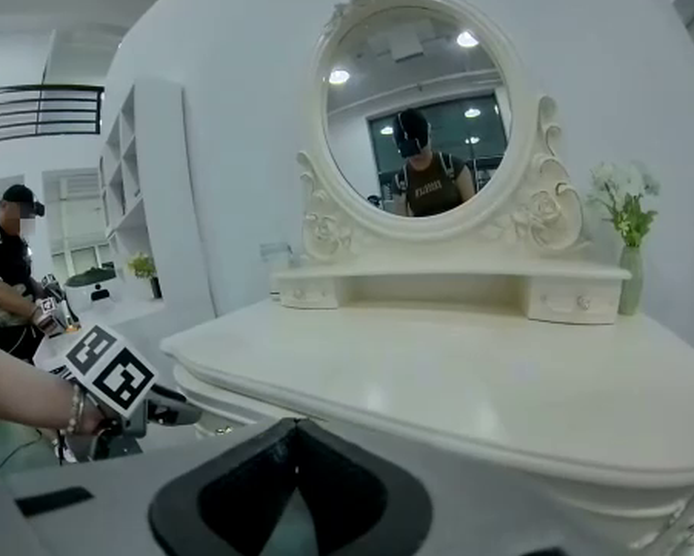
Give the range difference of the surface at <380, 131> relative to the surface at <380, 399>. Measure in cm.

34.1 cm

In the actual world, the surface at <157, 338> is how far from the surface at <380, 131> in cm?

110.2 cm

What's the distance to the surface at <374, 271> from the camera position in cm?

47.7 cm

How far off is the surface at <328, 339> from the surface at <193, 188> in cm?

105.2 cm

